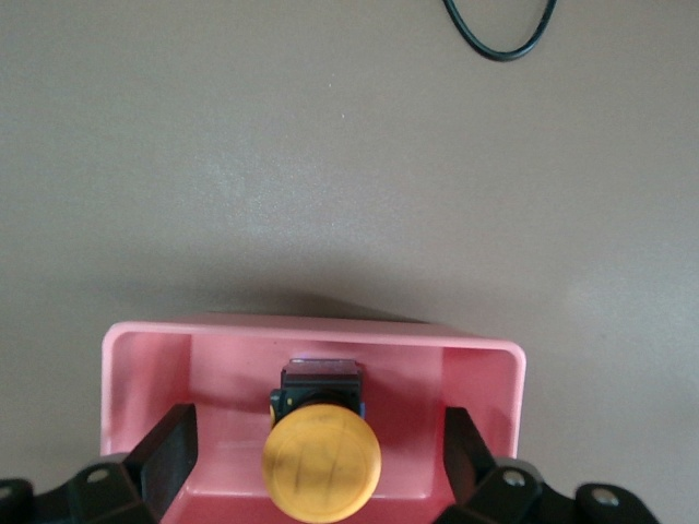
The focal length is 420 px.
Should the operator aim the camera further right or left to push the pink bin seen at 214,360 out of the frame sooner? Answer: Right.
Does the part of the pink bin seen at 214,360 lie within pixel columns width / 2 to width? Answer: No.
